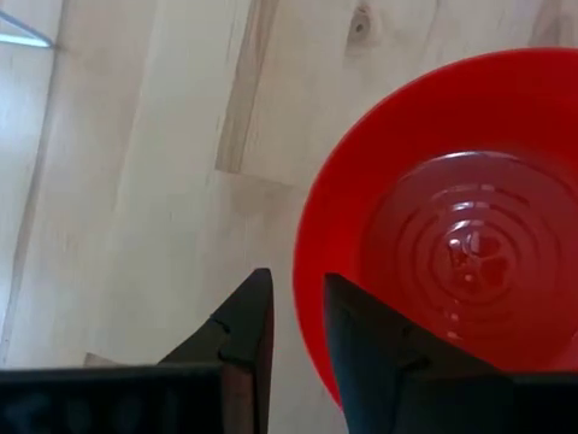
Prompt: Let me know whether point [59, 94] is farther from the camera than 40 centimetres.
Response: No

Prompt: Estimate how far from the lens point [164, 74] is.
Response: ~17.2 centimetres

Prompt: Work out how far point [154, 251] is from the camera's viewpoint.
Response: ~17.1 centimetres

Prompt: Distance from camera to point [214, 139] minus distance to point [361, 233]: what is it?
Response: ~2.6 centimetres

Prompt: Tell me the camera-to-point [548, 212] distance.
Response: ~13.9 centimetres

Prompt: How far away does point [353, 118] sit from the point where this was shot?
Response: ~15.7 centimetres

